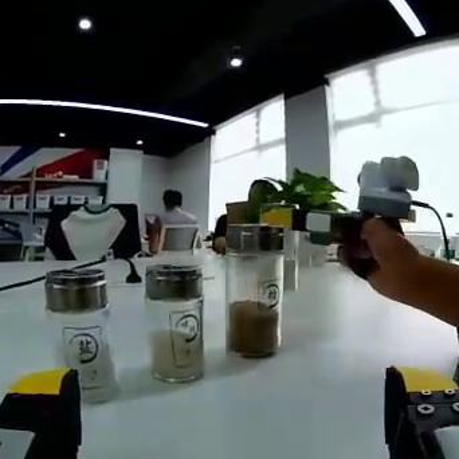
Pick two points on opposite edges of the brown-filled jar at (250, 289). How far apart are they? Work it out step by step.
True size ≈ 4.8 cm
Endpoints: (228, 289), (281, 291)
Size in pixels = sqrt((281 - 228)^2 + (291 - 289)^2) = 53 px
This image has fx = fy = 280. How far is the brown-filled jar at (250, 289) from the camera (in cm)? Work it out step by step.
Distance = focal length * true size / size in pixels = 280 * 4.8 / 53 = 25.4 cm
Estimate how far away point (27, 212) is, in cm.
384.8
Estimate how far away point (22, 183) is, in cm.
377.3
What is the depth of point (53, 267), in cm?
77.0
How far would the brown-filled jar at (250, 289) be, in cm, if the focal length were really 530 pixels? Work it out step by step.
Distance = focal length * true size / size in pixels = 530 * 4.8 / 53 = 48.0 cm
